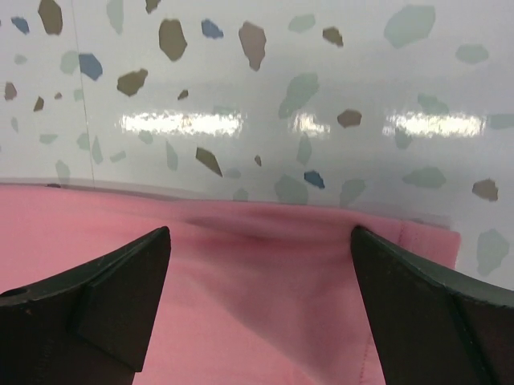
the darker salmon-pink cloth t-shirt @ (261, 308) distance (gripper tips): 4.6 centimetres
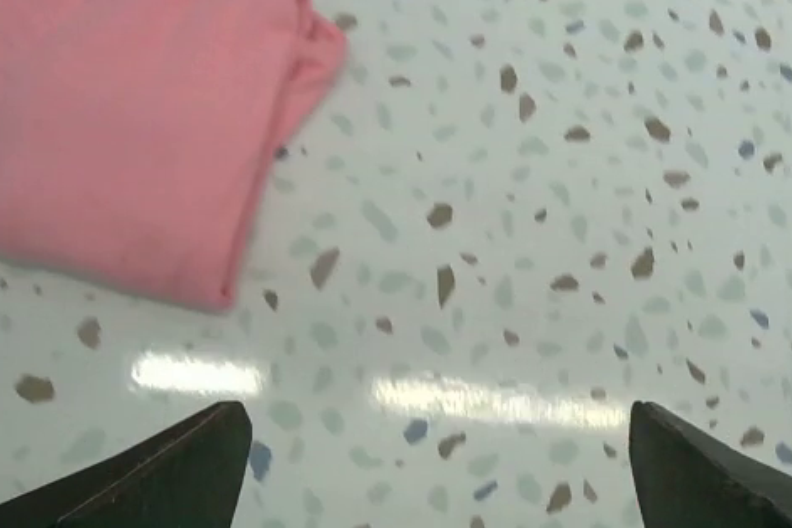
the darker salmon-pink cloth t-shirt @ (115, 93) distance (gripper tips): 32.2 centimetres
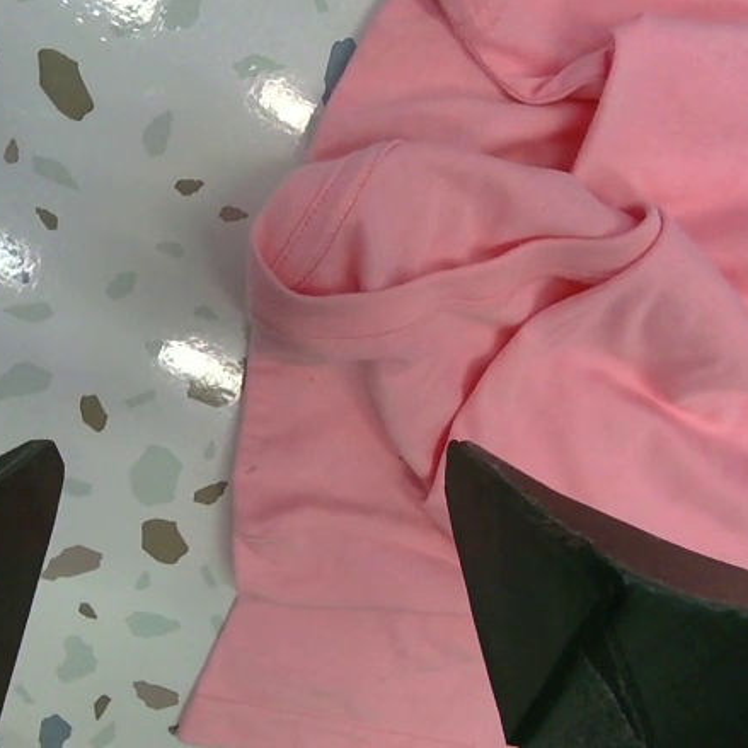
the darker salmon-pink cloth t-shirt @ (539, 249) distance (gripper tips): 11.4 centimetres
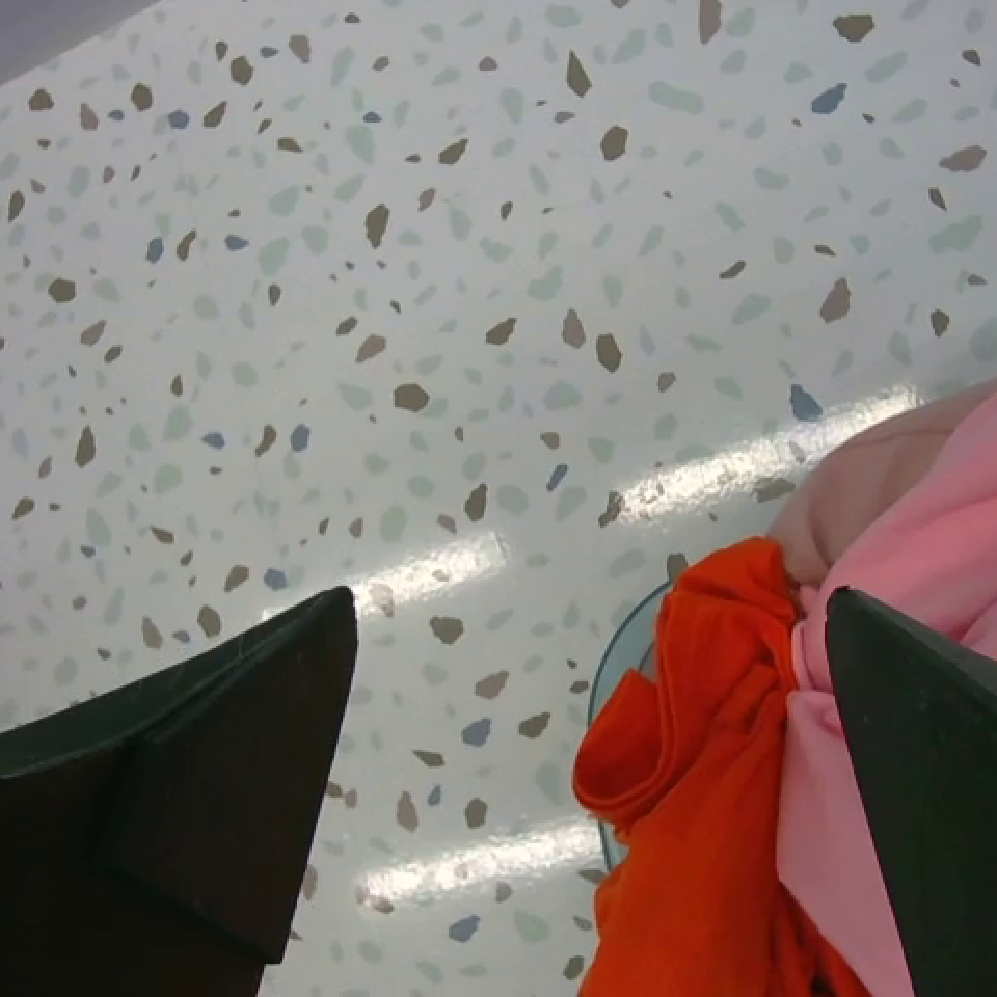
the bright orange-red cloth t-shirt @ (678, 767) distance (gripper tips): 14.0 centimetres
